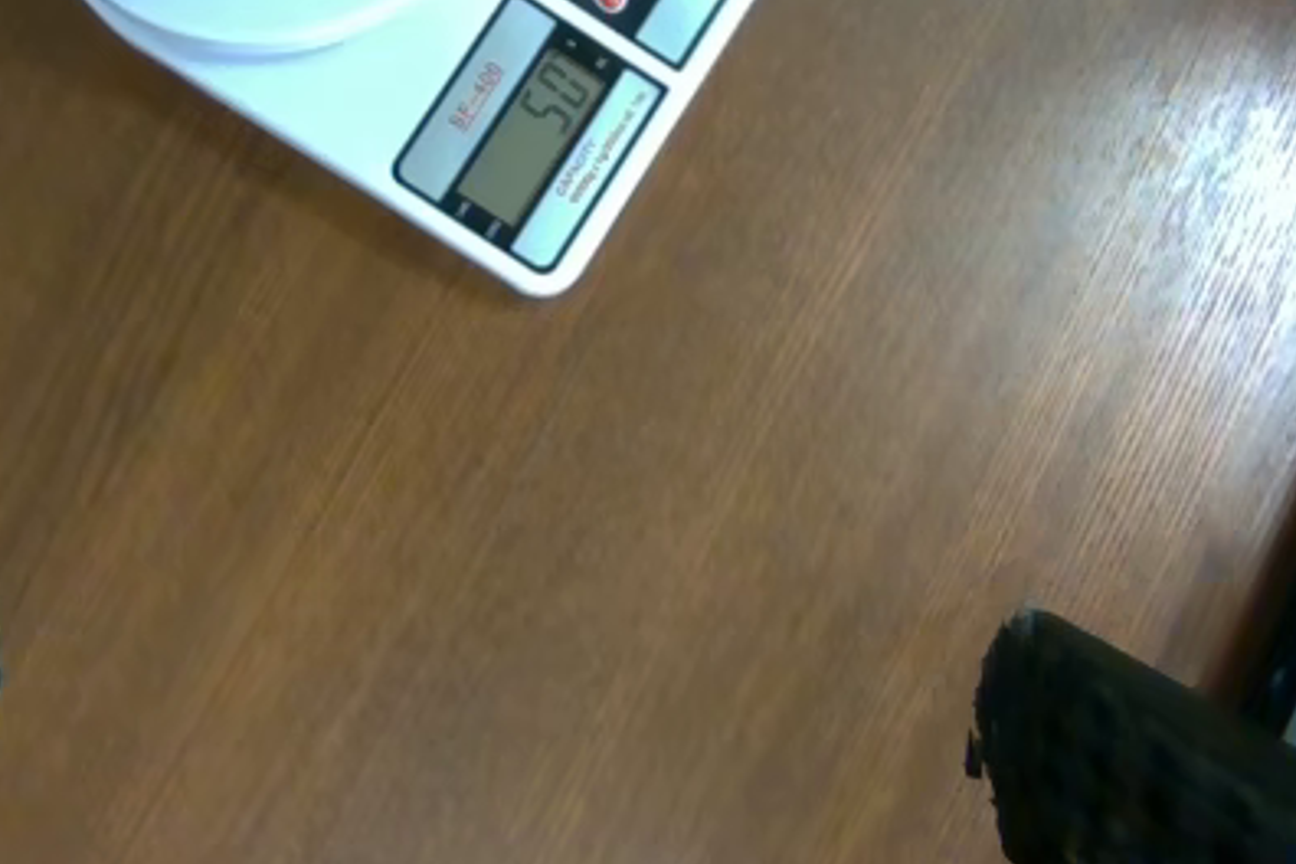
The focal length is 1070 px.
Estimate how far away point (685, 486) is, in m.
0.316
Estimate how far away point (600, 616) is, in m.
0.311
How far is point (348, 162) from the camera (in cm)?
30.8
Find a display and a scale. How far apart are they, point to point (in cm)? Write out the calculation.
Display: pixel (561, 90), depth ≈ 31.4 cm
Scale: pixel (459, 24), depth ≈ 31.3 cm
Offset across the image ≈ 3.5 cm
Depth offset = 31.4 - 31.3 = 0.1 cm
Total distance = √(offset across the image² + depth offset²) = √(3.5² + 0.1²) = 3.5 cm
